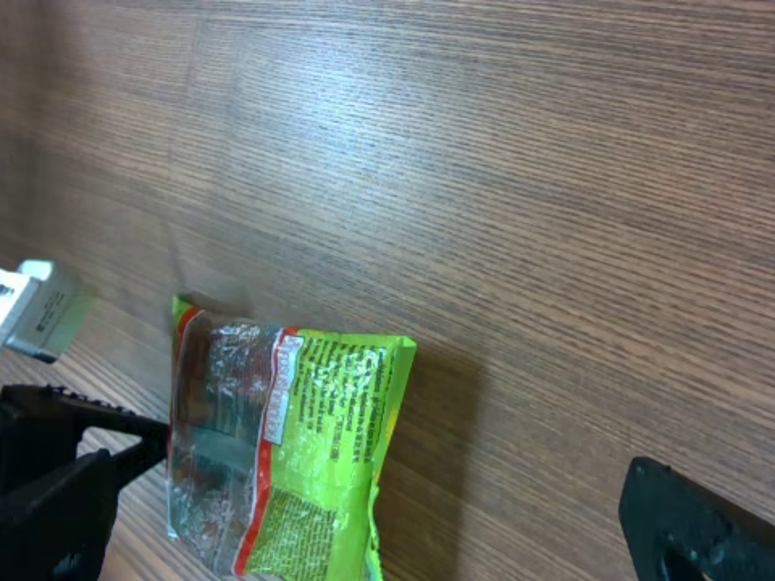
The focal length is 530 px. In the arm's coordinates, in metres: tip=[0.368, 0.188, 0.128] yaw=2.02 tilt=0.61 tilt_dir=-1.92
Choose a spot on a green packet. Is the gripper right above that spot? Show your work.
Green packet: pixel (286, 401)
Going straight down, the gripper lands at: (514, 371)
Error right in the image ≈ -0.098 m
Error up in the image ≈ -0.017 m
Image right, in the arm's axes = (cos(yaw), sin(yaw)) = (cos(2.02), sin(2.02)) = (-0.434, 0.901)
Image up, in the arm's axes = (-sin(yaw), cos(yaw)) = (-0.901, -0.434)
Move = error right × image right + error up × image up = -0.098 × (-0.434, 0.901) + (-0.017) × (-0.901, -0.434) = (0.058, -0.081) m
New position = tip + move = (0.368, 0.188) + (0.058, -0.081) = (0.426, 0.107) m
Length of the move = √(0.058² + (-0.081)²) = 0.100 m
Lined up (within 0.02 m)? 0.100 ≥ 0.02, so no
